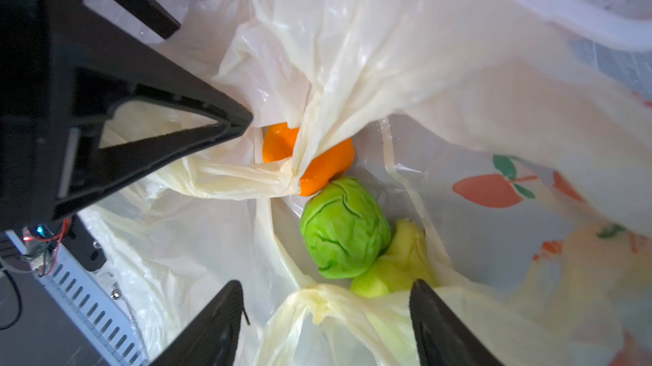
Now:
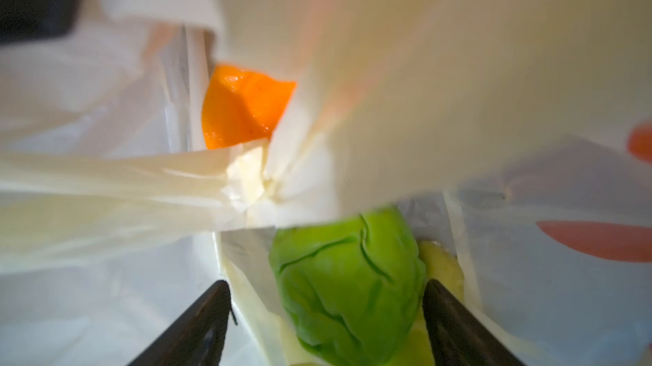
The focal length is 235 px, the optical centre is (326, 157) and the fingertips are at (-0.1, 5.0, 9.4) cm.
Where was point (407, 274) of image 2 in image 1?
[371, 214]
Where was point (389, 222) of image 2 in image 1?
[358, 191]
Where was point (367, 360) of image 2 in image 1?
[353, 261]
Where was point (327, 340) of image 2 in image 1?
[333, 257]
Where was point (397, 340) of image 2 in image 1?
[366, 250]
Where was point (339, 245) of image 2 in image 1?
[332, 203]
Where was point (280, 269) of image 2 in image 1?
[306, 222]
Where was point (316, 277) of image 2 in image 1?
[322, 222]
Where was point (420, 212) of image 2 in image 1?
[393, 202]
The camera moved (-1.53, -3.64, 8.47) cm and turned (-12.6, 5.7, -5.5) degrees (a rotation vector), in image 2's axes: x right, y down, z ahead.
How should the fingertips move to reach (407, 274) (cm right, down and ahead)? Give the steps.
Same point in image 1: (371, 214)
Lens distortion: small
Corrected for the turn = (371, 214) rotated by (12.6, -5.7, 5.5) degrees = (343, 164)
Parallax in y = 164 - 274 = -110 px
Pixels from centre = 164 - 157 = 7 px
Depth = (focal length × move down - pixels from centre × move ahead) / parallax = (235 × (-3.64) - 7 × 8.47) / (-110) = (-855.4 - 59.29) / (-110) = -914.69 / (-110) = 8.3 cm
Right of the camera ≈ 2.9 cm
Down from the camera ≈ 3.9 cm
Offset = (right, down, depth) - fingertips = (2.9, 3.9, 8.3) - (-0.1, 5.0, 9.4) = (3.0, -1.1, -1.1) cm
Between the fingers? maybe
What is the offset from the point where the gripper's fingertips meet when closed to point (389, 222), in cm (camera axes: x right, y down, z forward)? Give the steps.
Same point in image 1: (358, 191)
Lens distortion: small
Corrected for the turn = (358, 191) rotated by (12.6, -5.7, 5.5) degrees = (333, 141)
Parallax in y = 141 - 222 = -81 px
Pixels from centre = 141 - 157 = -16 px
Depth = (focal length × move down - pixels from centre × move ahead) / parallax = (235 × (-3.64) - (-16) × 8.47) / (-81) = (-855.4 - (-135.52)) / (-81) = -719.88 / (-81) = 8.9 cm
Right of the camera ≈ 2.4 cm
Down from the camera ≈ 2.3 cm
Offset = (right, down, depth) - fingertips = (2.4, 2.3, 8.9) - (-0.1, 5.0, 9.4) = (2.5, -2.7, -0.5) cm
Between the fingers? no
